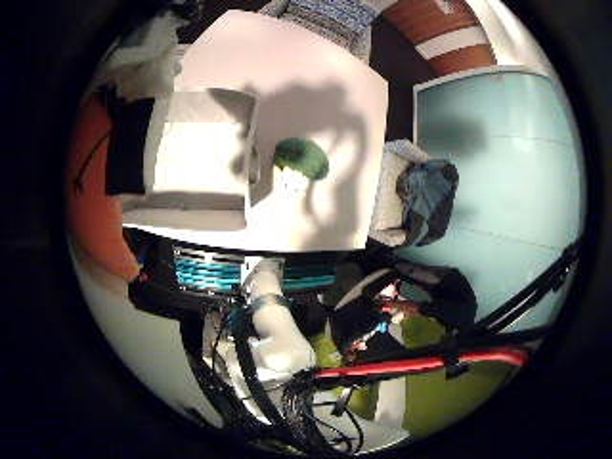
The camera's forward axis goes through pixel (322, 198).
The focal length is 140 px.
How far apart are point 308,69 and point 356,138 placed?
0.986 ft

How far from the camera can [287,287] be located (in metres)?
0.468

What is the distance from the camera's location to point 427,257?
1668 millimetres

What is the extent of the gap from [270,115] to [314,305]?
6.032ft

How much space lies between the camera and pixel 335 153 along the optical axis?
0.463 m

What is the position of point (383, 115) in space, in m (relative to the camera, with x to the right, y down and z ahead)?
(0.267, -0.356, 0.563)

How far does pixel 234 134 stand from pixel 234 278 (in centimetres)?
43.5

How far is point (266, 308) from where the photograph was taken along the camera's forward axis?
0.847 ft

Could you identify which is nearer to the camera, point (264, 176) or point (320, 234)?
point (264, 176)

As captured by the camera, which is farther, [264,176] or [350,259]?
[350,259]

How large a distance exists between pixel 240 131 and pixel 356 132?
1.278 ft

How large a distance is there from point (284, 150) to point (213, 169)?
0.609ft

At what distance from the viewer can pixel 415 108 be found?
2.112 metres

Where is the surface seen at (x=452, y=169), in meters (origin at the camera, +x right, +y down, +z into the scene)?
(1.230, -0.244, 1.057)

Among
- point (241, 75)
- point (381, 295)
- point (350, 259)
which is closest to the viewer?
point (241, 75)

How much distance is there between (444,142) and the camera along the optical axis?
1.674 metres

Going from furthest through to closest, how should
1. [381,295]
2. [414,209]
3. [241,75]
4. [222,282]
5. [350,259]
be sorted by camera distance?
[350,259], [414,209], [381,295], [222,282], [241,75]

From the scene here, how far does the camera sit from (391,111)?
5.931 ft

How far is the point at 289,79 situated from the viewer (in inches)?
14.19

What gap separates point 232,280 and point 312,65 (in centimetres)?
77.3

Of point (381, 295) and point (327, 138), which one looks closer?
point (327, 138)

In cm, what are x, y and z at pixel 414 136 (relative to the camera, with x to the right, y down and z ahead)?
(159.0, -102.4, 215.2)

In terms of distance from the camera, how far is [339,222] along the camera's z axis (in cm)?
49.7
